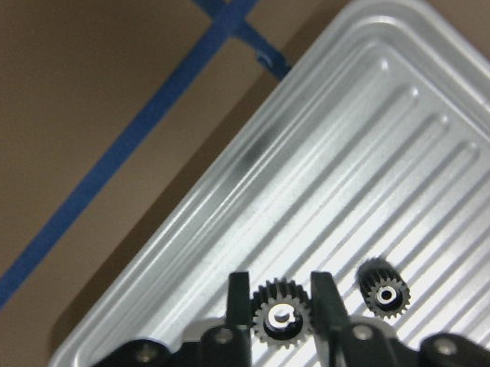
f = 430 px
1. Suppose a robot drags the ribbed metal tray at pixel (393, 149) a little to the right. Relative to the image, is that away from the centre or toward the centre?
away from the centre
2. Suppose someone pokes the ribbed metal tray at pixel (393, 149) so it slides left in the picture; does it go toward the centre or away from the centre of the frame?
toward the centre
